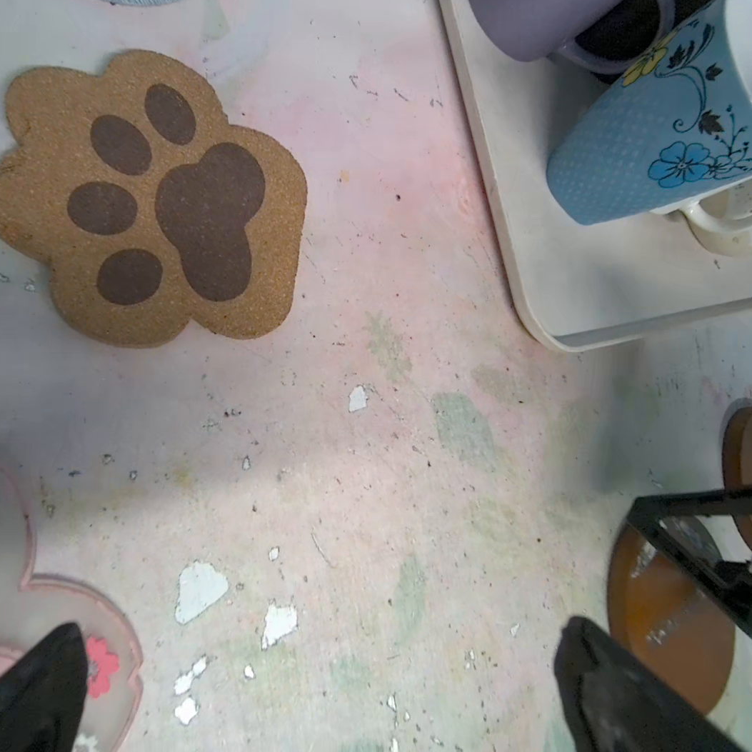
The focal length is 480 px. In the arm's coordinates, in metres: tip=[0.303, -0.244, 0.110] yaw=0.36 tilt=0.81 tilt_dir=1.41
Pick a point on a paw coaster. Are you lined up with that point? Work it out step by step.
Paw coaster: pixel (154, 200)
Going straight down, the gripper lands at: (192, 559)
Offset right in the image ≈ -0.023 m
Offset up in the image ≈ 0.129 m
Image right, in the arm's axes = (cos(yaw), sin(yaw)) = (cos(0.36), sin(0.36)) = (0.936, 0.352)
Image up, in the arm's axes = (-sin(yaw), cos(yaw)) = (-0.352, 0.936)
Move = offset right × image right + offset up × image up = -0.023 × (0.936, 0.352) + 0.129 × (-0.352, 0.936) = (-0.067, 0.113) m
New position = tip + move = (0.303, -0.244) + (-0.067, 0.113) = (0.236, -0.131) m
Distance to move = √((-0.067)² + 0.113²) = 0.131 m
Lined up (within 0.02 m)? 0.131 ≥ 0.02, so no
